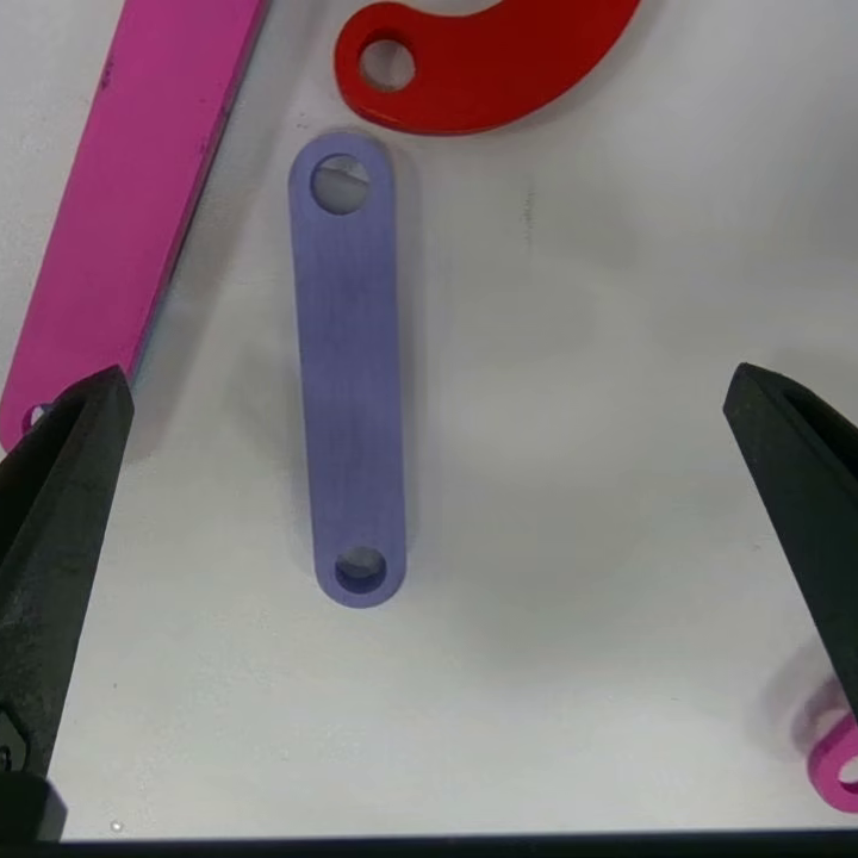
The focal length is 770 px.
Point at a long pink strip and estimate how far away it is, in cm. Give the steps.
Pixel: (134, 203)
Endpoints: (62, 200), (184, 240)
Size in pixels = √((184 − 62)² + (240 − 200)²) = 128 px
Real size ≈ 2.1 cm
Depth = focal length × real size / size in pixels = 770 × 2.1 / 128 = 12.6 cm
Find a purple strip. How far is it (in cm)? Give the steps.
Pixel: (348, 368)
Endpoints: (339, 130), (358, 608)
Size in pixels = √((358 − 339)² + (608 − 130)²) = 478 px
Real size ≈ 9.0 cm
Depth = focal length × real size / size in pixels = 770 × 9.0 / 478 = 14.5 cm
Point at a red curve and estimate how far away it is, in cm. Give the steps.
Pixel: (485, 66)
Endpoints: (333, 68), (594, 68)
Size in pixels = 594 − 333 = 261 px
Real size ≈ 4.4 cm
Depth = focal length × real size / size in pixels = 770 × 4.4 / 261 = 13.0 cm
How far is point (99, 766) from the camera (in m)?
0.17
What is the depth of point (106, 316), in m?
0.13
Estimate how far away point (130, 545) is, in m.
0.15
